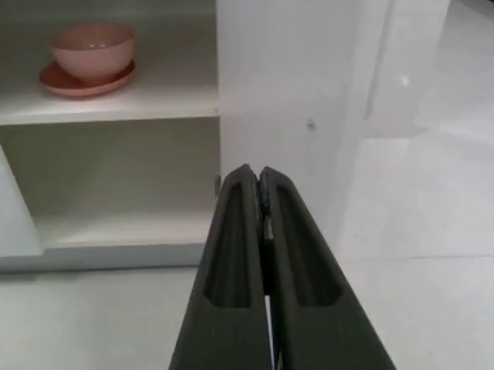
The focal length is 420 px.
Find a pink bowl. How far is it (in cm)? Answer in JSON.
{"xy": [85, 57], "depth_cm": 68.0}
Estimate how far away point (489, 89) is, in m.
1.510
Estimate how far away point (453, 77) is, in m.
1.577
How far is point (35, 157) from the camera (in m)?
1.032
